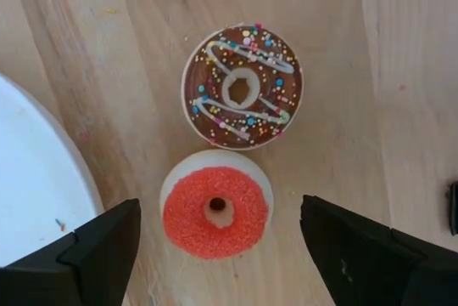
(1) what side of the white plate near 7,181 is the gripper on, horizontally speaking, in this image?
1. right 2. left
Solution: 1.
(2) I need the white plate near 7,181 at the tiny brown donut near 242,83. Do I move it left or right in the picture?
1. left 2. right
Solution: 2.
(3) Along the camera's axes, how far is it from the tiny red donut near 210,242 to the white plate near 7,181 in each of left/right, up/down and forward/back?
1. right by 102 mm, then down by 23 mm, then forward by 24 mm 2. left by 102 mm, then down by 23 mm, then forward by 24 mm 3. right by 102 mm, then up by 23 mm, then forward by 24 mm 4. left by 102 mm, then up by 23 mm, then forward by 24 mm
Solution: 4.
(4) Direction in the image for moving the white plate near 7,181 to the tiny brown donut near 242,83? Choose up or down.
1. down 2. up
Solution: 2.
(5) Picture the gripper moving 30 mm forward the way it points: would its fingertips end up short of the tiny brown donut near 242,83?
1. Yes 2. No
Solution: 2.
